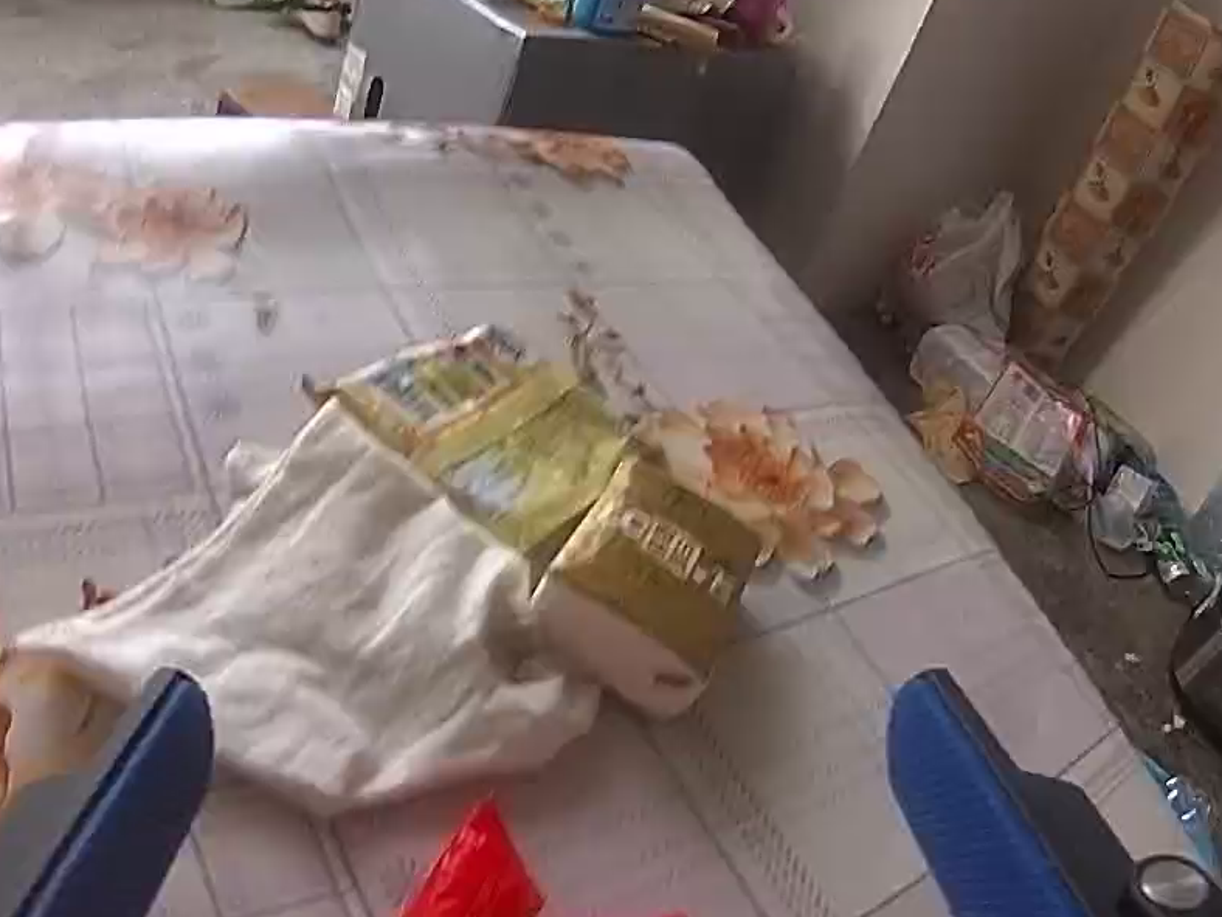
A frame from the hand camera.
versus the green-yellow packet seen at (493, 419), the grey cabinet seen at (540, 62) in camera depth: farther
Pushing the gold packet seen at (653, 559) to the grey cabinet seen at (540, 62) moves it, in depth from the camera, farther
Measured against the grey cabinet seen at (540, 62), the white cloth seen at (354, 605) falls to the left in the image.
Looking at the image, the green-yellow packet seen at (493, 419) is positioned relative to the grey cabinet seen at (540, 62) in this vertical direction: down.
